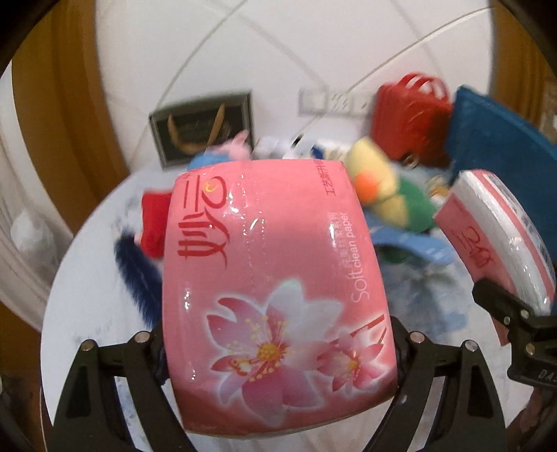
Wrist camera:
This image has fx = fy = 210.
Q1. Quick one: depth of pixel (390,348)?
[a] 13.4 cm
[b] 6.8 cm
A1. [b]

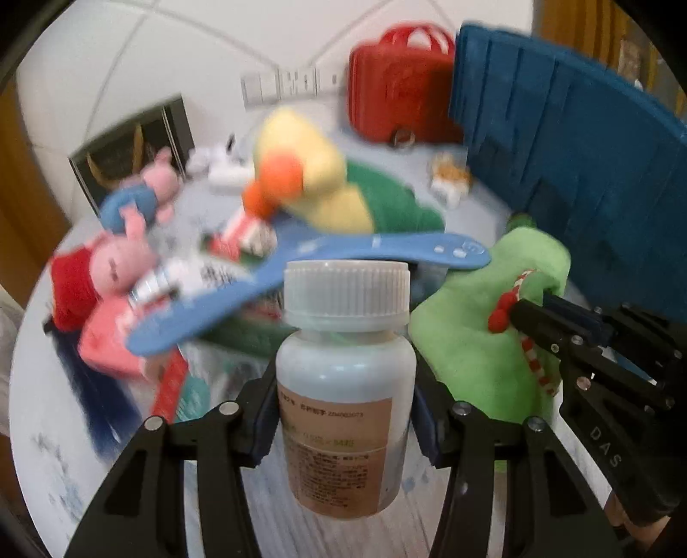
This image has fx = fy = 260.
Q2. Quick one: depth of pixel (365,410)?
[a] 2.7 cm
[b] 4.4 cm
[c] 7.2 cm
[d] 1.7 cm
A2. [c]

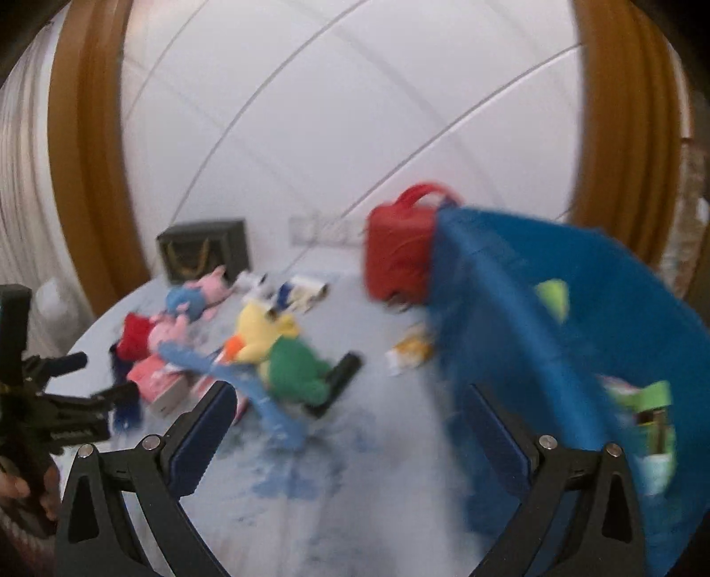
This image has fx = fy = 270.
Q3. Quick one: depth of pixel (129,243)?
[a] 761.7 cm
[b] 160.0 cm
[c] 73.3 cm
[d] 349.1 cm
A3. [c]

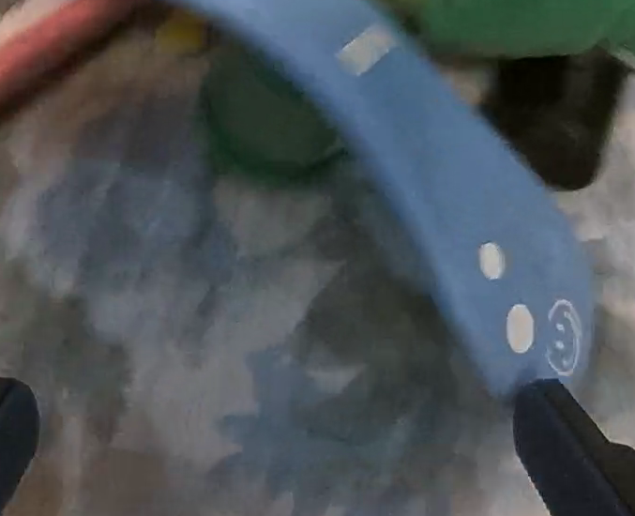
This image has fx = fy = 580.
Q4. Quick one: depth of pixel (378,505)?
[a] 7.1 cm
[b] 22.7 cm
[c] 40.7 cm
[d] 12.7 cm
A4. [d]

